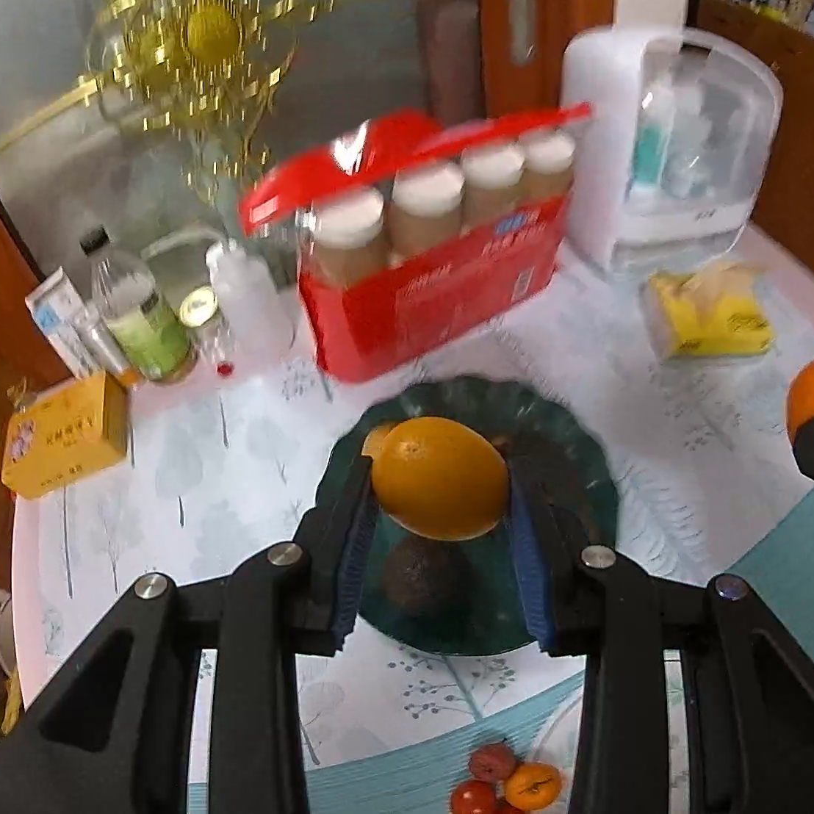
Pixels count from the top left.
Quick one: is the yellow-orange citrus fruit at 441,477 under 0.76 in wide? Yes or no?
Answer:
no
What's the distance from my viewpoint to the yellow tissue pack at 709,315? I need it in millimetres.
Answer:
roughly 394 mm
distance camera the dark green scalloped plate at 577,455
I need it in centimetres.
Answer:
roughly 36.0 cm
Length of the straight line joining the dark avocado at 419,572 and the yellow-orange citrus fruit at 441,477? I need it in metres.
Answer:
roughly 0.208 m
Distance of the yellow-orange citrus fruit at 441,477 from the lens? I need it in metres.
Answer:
roughly 0.098 m
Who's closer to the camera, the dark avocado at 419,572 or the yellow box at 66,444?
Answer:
the dark avocado
